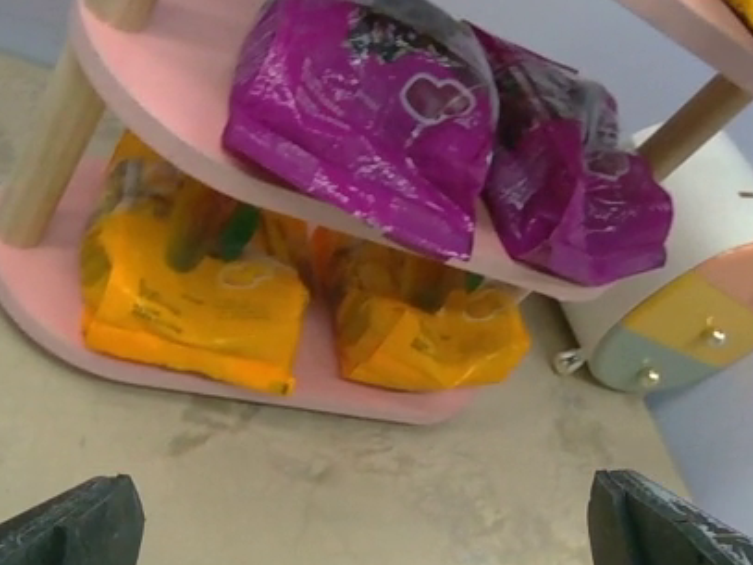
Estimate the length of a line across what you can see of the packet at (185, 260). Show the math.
Physical size ~ 13.4 cm
Opposite edges: (85, 237), (305, 288)
Size in pixels = sqrt((305 - 85)**2 + (288 - 237)**2) = 226 px
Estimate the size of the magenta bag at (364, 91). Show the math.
Physical size ~ 12.7 cm
Opposite edges: (253, 30), (489, 160)
Size in pixels = sqrt((489 - 253)**2 + (160 - 30)**2) = 269 px
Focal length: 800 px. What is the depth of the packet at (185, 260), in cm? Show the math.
Depth = focal length * physical size / size in pixels = 800 * 13.4 / 226 = 47.4 cm
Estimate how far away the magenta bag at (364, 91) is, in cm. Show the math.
Depth = focal length * physical size / size in pixels = 800 * 12.7 / 269 = 37.8 cm
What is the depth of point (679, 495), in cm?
83.1
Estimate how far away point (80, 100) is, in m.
0.40
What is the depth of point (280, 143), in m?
0.35
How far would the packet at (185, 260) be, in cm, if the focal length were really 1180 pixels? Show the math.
Depth = focal length * physical size / size in pixels = 1180 * 13.4 / 226 = 70.0 cm
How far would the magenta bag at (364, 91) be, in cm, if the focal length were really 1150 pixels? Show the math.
Depth = focal length * physical size / size in pixels = 1150 * 12.7 / 269 = 54.3 cm
